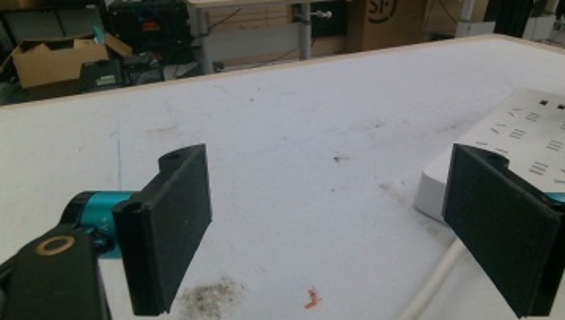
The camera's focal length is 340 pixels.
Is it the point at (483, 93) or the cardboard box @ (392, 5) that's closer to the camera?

the point at (483, 93)

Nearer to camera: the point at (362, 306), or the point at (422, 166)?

the point at (362, 306)

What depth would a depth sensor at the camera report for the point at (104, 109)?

388mm

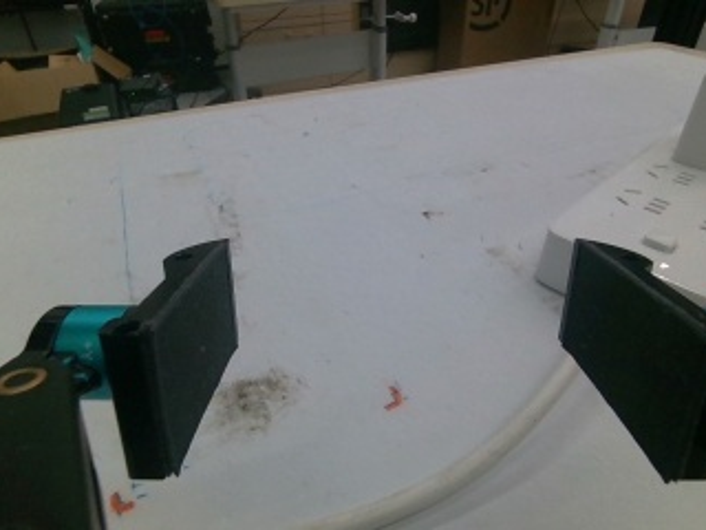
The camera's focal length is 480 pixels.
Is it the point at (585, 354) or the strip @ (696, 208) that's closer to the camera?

the point at (585, 354)

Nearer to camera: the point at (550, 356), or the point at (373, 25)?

the point at (550, 356)

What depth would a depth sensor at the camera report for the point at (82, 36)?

2412mm

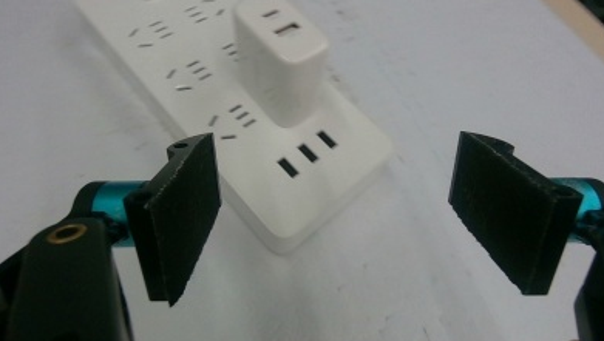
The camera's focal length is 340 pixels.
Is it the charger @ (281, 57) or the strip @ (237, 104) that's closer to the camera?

the charger

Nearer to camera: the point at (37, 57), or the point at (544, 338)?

the point at (544, 338)

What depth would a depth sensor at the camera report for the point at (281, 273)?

176mm

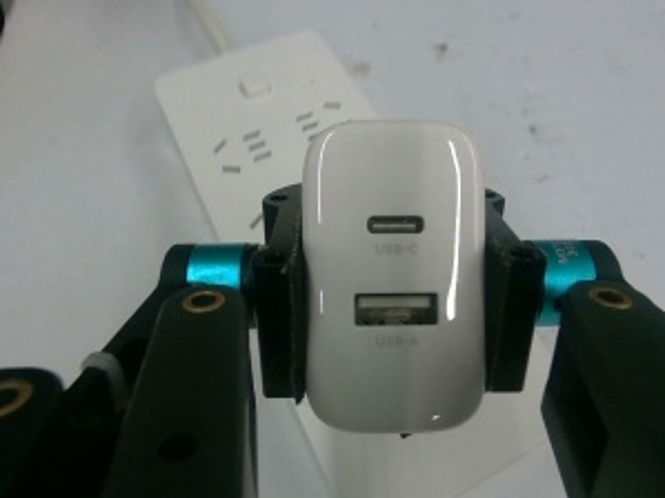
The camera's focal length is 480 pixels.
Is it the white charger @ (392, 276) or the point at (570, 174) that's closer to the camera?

the white charger @ (392, 276)

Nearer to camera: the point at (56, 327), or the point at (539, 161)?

the point at (56, 327)

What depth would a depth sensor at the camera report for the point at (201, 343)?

68mm

